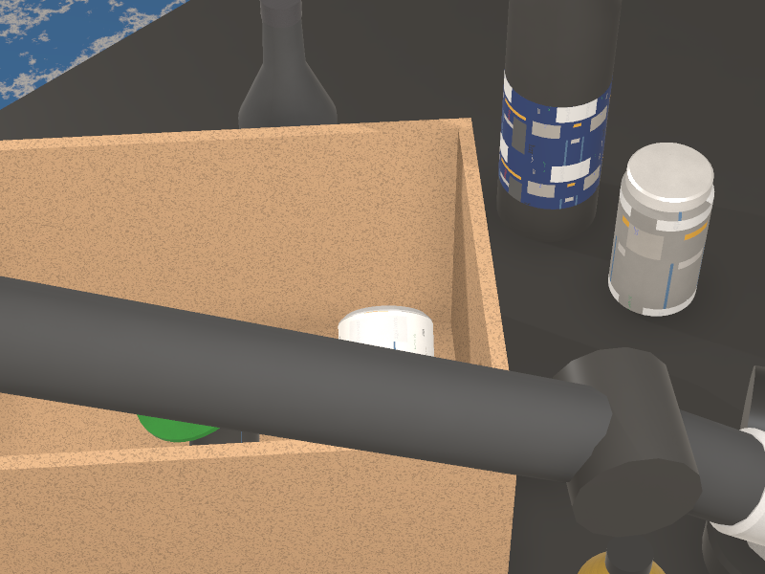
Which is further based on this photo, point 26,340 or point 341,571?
point 341,571

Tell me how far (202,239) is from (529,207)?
0.977 feet

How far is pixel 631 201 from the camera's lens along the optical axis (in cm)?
136.3

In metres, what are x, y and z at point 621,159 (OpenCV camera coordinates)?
(0.216, -0.116, 1.569)

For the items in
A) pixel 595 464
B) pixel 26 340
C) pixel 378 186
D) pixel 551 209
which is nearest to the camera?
pixel 26 340

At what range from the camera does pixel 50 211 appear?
51.52 inches

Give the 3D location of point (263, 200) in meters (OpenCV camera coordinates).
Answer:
(-0.090, -0.066, 1.314)

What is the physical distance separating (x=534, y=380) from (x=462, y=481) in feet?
1.095

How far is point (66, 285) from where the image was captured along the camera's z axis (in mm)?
1369

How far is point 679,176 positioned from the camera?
1.356m

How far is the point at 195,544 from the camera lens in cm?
113.9

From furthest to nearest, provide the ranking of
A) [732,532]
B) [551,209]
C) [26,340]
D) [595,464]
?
[551,209], [732,532], [595,464], [26,340]

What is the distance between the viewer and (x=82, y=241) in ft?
4.377

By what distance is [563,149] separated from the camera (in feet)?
4.656

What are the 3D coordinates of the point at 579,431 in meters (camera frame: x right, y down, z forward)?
(0.089, 0.065, 0.777)

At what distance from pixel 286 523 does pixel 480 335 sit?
187 millimetres

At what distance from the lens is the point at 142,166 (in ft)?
4.202

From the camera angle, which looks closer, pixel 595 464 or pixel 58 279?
pixel 595 464

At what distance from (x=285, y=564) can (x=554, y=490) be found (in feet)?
0.835

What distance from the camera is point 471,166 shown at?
124.5 cm

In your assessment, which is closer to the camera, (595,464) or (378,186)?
(595,464)

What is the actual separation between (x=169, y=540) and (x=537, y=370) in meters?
0.390

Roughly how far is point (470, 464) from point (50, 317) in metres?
0.203
